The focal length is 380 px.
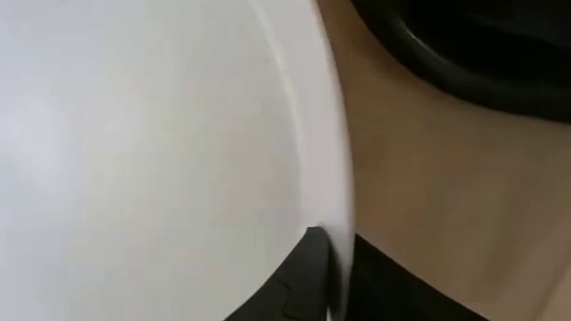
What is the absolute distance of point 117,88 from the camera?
0.165 metres

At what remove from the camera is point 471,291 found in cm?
17.4

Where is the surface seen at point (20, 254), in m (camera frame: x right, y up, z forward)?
(-0.127, -0.045, 0.183)

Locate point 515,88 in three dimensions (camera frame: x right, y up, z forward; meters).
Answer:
(0.082, 0.026, 0.134)

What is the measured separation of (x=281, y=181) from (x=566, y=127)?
0.115m

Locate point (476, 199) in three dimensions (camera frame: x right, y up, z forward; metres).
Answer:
(0.083, -0.017, 0.162)

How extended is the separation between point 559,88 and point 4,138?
23.4cm

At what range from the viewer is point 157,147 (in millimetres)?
163

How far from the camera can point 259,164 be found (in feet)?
0.462

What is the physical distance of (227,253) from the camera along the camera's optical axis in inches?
5.91

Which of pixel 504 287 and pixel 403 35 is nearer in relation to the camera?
pixel 403 35

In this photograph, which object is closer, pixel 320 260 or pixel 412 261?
pixel 320 260

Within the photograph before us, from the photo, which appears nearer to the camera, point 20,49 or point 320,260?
point 320,260

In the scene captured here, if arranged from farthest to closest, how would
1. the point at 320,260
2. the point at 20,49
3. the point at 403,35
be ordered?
1. the point at 20,49
2. the point at 403,35
3. the point at 320,260

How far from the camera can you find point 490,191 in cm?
16.0

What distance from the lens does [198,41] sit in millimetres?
145

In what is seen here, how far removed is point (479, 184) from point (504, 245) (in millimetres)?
33

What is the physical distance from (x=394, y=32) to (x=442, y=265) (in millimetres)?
106

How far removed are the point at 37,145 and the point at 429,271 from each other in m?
0.191

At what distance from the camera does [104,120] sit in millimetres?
170

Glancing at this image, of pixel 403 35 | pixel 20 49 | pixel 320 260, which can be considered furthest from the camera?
pixel 20 49

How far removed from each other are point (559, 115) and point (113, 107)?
0.581 feet

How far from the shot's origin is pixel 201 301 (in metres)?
0.156
